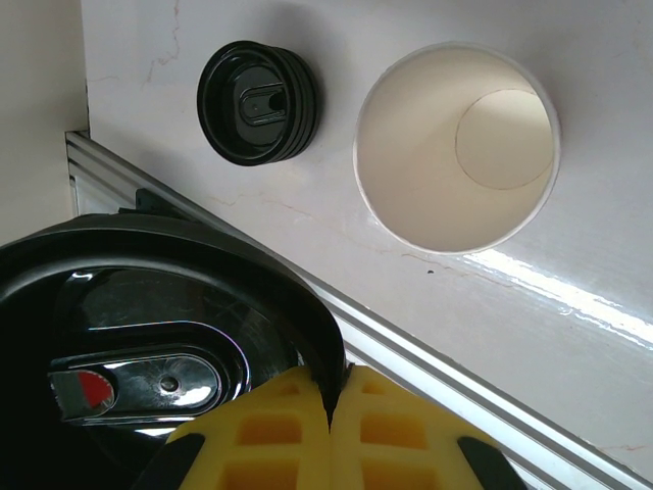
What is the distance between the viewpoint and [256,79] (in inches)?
12.17

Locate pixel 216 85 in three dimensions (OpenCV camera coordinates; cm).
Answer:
(-8.5, -12.6, 31.4)

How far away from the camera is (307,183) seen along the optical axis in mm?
358

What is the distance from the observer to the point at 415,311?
1.070 feet

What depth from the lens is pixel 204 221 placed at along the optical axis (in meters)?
0.466

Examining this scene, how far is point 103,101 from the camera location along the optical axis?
0.534 meters

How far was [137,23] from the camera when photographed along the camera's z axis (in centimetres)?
44.4

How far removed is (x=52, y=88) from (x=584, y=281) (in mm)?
704

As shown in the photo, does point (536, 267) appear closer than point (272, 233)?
Yes

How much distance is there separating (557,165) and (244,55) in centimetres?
23.2

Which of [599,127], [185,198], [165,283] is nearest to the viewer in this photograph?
[165,283]

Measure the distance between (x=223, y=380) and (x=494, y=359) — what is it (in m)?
0.248

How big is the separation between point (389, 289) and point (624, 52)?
21.5 centimetres

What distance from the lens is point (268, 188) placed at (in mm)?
389

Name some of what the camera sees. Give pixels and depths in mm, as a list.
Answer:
- cup (456, 148): 266 mm

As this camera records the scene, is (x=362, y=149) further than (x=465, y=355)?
No

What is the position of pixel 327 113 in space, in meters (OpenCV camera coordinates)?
(0.002, -0.106, 0.325)

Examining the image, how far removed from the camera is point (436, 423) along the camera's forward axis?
6.7 centimetres
